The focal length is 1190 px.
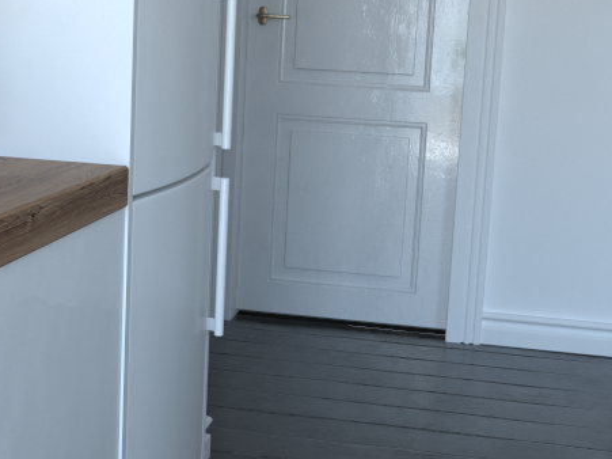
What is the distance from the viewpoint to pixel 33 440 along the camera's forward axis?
1.76 metres

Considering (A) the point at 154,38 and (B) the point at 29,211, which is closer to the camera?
(B) the point at 29,211

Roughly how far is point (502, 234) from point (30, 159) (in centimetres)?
246

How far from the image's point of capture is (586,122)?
4139mm

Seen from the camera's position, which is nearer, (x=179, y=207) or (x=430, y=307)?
(x=179, y=207)

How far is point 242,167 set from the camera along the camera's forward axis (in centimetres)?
443

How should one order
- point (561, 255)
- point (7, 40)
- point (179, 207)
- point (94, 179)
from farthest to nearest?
point (561, 255)
point (179, 207)
point (7, 40)
point (94, 179)

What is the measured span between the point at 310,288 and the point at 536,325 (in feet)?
2.73

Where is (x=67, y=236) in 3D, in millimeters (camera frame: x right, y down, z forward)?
(-367, 11, 1825)

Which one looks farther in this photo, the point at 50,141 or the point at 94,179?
the point at 50,141

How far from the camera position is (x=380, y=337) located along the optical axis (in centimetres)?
433

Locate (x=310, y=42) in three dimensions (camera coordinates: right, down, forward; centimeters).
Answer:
(1, -68, 431)

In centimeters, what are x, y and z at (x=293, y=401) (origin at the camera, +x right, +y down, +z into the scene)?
(-4, 51, 359)

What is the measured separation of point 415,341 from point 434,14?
116 centimetres

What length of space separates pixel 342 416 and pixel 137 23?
1725 mm

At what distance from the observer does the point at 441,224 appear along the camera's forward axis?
14.2 ft

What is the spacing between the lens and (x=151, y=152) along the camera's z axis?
2170 mm

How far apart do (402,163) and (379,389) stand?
939 millimetres

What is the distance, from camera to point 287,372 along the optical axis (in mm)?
3865

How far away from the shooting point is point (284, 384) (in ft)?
12.3

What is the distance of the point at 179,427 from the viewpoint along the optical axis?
248 centimetres

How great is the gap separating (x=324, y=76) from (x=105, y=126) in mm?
2319

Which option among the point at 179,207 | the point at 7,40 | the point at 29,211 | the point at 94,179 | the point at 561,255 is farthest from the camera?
the point at 561,255
